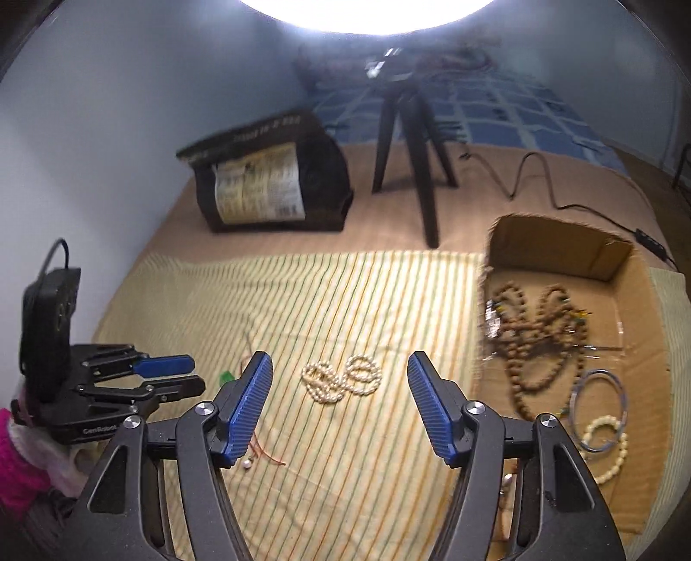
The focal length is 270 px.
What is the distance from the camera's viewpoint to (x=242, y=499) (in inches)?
6.39

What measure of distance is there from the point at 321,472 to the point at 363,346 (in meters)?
0.111

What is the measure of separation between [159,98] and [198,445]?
2.299ft

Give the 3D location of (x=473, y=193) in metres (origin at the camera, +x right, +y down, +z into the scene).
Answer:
(0.174, -0.122, 0.299)

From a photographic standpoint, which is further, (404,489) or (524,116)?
(524,116)

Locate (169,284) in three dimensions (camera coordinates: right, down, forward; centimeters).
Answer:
(-26.2, -0.5, 34.8)

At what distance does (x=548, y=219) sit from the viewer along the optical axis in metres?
0.164

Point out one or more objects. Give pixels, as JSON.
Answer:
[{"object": "black cable", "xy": [553, 192]}, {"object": "cardboard box", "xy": [622, 258]}, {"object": "bangle", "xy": [597, 409]}, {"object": "pale bead bracelet", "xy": [605, 445]}]

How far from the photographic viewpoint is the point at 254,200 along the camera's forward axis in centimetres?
32.6

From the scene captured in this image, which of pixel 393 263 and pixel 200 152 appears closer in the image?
pixel 393 263

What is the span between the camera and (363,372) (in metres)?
0.209

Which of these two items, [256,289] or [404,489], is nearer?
[404,489]

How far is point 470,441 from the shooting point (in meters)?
0.060

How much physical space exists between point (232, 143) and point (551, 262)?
1.226 feet

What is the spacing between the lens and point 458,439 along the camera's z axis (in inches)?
2.46

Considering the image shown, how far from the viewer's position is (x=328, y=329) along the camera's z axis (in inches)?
9.43

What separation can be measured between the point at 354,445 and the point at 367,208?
10.63 inches

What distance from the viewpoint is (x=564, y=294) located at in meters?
0.173
